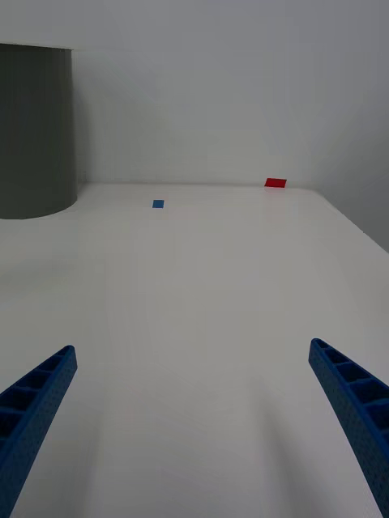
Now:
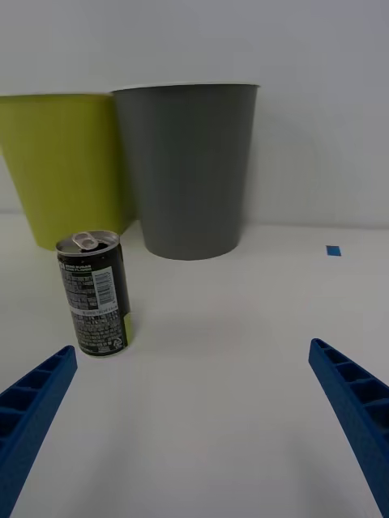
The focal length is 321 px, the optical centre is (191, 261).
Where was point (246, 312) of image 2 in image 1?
[67, 259]
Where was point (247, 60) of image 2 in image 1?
[66, 17]
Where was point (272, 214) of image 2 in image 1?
[112, 173]
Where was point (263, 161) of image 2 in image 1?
[96, 122]
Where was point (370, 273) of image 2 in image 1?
[181, 220]
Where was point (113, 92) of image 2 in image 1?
out of view
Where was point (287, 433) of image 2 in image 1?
[76, 339]
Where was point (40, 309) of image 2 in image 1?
out of view
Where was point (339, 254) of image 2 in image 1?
[162, 206]
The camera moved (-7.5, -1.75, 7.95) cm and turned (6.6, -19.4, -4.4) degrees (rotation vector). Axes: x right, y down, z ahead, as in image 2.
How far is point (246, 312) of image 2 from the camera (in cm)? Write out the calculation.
Same point in image 1: (67, 259)
Lens distortion: small
With the camera's turn undone = (67, 259) rotated by (-6.6, 19.4, 4.4) degrees = (180, 290)
Shift in x = 180 - 246 = -66 px
Pixels from centre = 180 - 191 = -11 px
Depth = (focal length × move right - pixels from centre × move ahead) / shift = (321 × (-7.5) - (-11) × 7.95) / (-66) = (-2407.5 - (-87.45)) / (-66) = -2320.05 / (-66) = 35.2 cm
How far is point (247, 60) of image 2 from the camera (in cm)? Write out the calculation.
Same point in image 1: (66, 17)
Lens distortion: too large to triangulate
Depth ≈ 49.1 cm
